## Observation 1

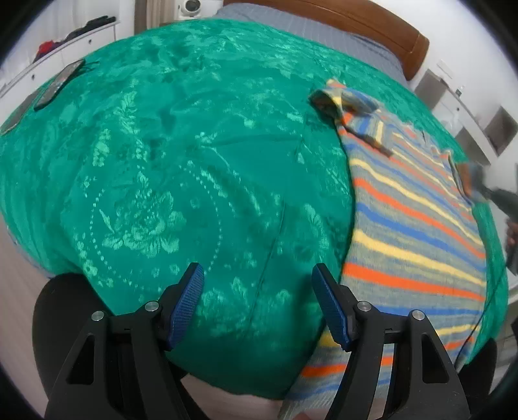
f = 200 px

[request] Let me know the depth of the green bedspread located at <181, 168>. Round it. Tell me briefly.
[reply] 5 inches.
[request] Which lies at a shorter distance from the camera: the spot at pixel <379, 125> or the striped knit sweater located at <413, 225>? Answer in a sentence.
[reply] The closer one is the striped knit sweater located at <413, 225>.
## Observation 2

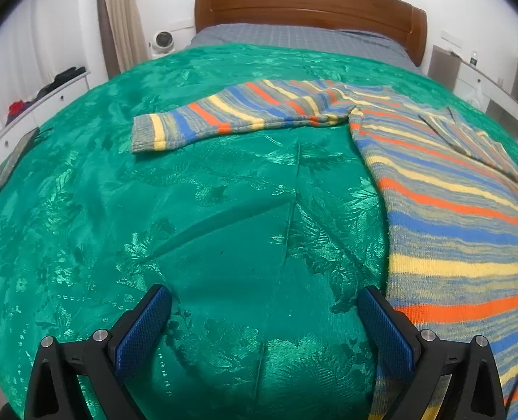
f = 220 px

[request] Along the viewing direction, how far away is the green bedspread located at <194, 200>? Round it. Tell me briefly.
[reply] Looks like 5 inches.
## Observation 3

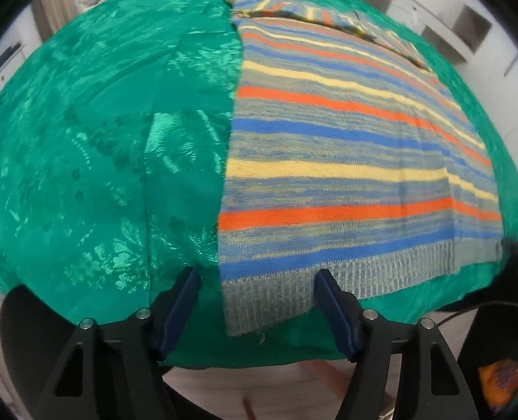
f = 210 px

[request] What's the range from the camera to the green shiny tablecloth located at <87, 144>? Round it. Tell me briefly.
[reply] Estimated at 4 inches.
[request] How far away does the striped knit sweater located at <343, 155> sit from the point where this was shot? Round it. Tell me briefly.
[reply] Approximately 5 inches.
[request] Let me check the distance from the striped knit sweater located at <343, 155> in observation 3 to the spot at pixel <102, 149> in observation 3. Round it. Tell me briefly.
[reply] Close to 6 inches.
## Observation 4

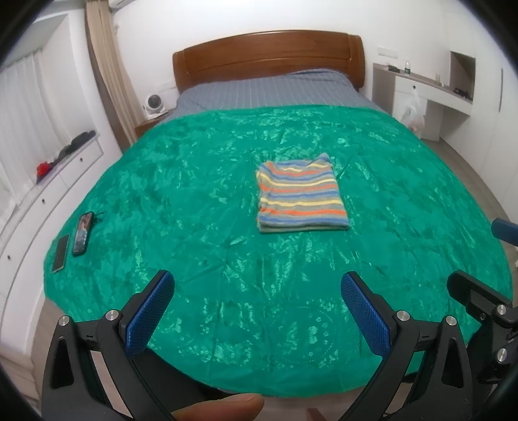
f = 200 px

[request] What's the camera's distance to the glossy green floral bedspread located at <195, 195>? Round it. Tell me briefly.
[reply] Maybe 20 inches.
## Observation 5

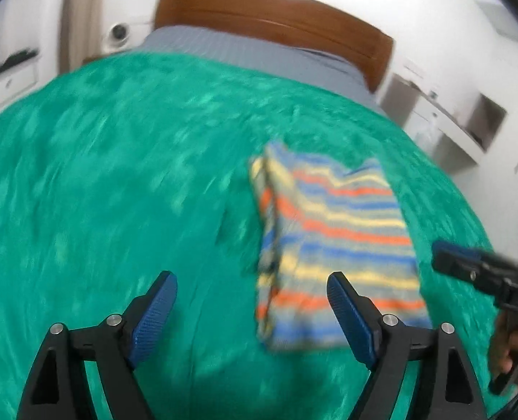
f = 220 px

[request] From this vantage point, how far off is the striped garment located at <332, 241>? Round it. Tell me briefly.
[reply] Close to 8 inches.
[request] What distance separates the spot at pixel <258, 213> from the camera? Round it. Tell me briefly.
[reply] About 9 inches from the camera.
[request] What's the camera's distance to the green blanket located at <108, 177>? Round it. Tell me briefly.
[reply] Depth: 8 inches.
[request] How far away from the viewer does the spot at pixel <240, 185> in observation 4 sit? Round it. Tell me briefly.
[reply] Depth: 20 inches.
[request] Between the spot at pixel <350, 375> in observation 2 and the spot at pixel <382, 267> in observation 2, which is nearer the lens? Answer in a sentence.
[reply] It looks like the spot at pixel <350, 375> in observation 2 is nearer.
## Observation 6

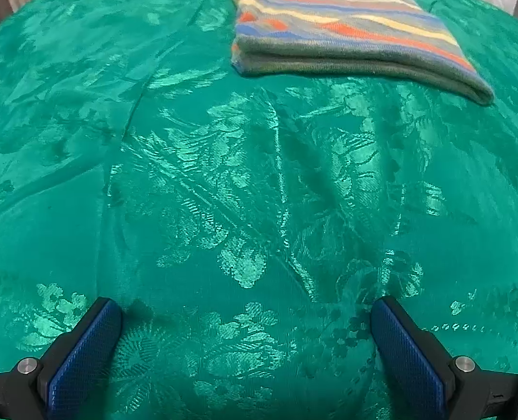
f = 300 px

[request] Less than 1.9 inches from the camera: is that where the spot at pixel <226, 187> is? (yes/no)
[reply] no
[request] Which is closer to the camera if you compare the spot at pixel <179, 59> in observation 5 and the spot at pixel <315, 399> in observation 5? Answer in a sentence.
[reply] The spot at pixel <315, 399> in observation 5 is closer.
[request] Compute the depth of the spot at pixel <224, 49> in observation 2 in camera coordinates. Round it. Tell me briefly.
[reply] Roughly 28 inches from the viewpoint.
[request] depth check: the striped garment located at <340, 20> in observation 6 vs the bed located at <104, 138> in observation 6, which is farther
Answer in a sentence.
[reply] The striped garment is deeper.
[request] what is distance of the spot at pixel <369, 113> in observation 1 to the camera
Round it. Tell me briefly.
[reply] Somewhere near 10 inches.
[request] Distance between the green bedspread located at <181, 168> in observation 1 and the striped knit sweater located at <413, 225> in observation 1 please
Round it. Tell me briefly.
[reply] Looks like 9 inches.
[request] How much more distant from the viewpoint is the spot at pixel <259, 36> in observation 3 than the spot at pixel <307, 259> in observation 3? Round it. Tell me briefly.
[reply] Around 2 inches deeper.
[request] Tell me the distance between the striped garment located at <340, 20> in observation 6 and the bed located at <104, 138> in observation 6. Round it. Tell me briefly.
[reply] roughly 7 inches
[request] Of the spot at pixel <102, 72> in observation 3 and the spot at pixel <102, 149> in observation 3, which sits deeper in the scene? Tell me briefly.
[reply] Probably the spot at pixel <102, 72> in observation 3.
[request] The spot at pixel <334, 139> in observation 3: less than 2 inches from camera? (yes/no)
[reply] no
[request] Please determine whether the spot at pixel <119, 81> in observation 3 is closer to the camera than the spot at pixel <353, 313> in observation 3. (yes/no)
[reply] no
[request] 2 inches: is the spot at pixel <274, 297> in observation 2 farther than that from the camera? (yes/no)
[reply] yes
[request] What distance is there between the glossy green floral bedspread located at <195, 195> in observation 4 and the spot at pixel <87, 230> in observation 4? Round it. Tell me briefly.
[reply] Looks like 15 inches.
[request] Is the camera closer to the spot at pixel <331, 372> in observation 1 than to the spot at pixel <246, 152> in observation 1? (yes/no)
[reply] yes
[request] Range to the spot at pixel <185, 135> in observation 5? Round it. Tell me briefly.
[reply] 11 inches from the camera.
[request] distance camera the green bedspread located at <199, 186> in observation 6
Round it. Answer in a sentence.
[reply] Its depth is about 4 inches.
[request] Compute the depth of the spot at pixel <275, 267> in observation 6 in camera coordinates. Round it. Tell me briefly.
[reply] Close to 4 inches.
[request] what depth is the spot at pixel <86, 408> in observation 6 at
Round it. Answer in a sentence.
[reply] It's 3 inches away.
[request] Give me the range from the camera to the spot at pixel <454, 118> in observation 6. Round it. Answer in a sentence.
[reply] The camera is 5 inches from the spot at pixel <454, 118> in observation 6.
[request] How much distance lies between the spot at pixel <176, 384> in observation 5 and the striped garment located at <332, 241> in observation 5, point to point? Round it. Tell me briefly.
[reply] About 7 inches.
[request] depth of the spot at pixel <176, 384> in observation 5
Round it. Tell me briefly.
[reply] 4 inches.
